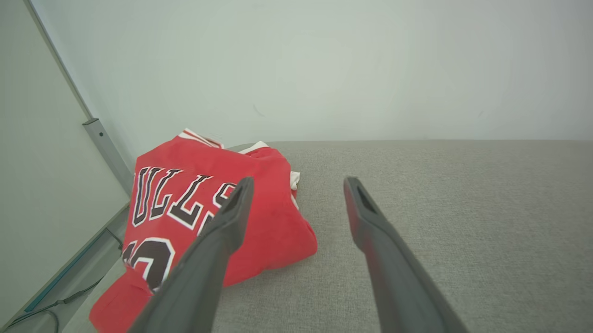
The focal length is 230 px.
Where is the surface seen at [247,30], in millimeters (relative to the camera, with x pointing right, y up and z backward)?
(-109, 294, -510)

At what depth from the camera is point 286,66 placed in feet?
1.768

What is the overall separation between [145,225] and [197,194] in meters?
0.055

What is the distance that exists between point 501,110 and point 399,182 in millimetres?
435

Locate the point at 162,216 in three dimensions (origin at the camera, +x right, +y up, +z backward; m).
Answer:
(-0.108, -0.047, -0.183)

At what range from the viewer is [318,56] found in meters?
0.517

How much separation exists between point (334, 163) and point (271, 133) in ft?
1.023

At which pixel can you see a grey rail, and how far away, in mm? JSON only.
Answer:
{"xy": [104, 148], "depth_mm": 677}

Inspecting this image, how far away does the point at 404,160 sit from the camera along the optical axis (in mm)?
349

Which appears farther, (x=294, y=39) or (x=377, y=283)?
(x=294, y=39)

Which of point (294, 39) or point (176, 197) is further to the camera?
point (294, 39)

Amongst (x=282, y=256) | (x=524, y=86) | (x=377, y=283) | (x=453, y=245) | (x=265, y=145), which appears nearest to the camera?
(x=377, y=283)

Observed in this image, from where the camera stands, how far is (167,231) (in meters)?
0.172

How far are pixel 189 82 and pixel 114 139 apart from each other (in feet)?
1.211

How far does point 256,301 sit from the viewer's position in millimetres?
201

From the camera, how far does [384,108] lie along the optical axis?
55.5 centimetres

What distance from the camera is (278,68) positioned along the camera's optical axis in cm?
54.4

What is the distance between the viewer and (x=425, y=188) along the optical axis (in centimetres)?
28.7
